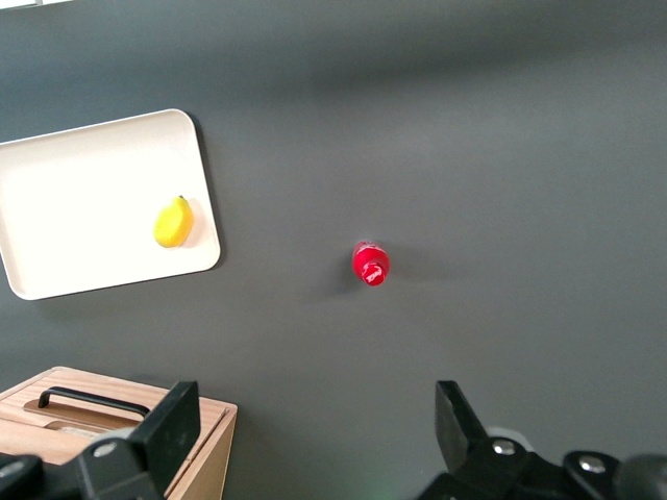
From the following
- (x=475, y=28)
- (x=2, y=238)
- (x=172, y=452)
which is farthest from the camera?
(x=2, y=238)

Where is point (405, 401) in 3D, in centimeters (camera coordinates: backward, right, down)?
(-70.1, 11.9, 26.5)

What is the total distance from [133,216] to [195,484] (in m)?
0.427

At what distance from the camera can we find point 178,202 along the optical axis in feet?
2.114

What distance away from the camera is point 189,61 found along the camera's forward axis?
648 millimetres

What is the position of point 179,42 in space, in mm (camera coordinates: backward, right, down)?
(-645, -257, -338)

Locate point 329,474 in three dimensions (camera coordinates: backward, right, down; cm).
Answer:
(-71.9, -1.5, 40.4)

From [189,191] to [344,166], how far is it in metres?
0.262

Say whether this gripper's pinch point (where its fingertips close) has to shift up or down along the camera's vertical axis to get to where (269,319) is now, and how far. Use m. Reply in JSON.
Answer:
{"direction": "down", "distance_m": 0.065}

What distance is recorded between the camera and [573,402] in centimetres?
69.6

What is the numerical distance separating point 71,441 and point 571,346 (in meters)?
0.772

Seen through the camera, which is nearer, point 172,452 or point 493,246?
point 172,452

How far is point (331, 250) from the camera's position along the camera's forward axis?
26.60 inches

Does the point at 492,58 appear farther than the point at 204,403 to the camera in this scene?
No

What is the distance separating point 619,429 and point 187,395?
0.831m

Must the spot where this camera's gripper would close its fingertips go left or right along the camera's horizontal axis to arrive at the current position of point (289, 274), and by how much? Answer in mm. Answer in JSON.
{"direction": "left", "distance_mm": 73}

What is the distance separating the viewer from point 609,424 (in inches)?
27.49

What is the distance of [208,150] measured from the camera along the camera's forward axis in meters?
0.662

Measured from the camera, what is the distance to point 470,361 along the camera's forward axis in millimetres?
691

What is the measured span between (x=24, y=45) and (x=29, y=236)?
0.314 meters

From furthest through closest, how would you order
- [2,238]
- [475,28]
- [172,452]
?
[2,238] > [475,28] > [172,452]

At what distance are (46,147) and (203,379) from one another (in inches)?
18.72

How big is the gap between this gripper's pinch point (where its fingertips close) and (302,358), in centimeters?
56.1

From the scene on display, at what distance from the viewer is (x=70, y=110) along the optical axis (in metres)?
0.660

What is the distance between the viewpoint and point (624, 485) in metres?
0.081

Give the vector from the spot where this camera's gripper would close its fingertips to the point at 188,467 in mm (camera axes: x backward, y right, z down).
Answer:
(-379, -192, 238)
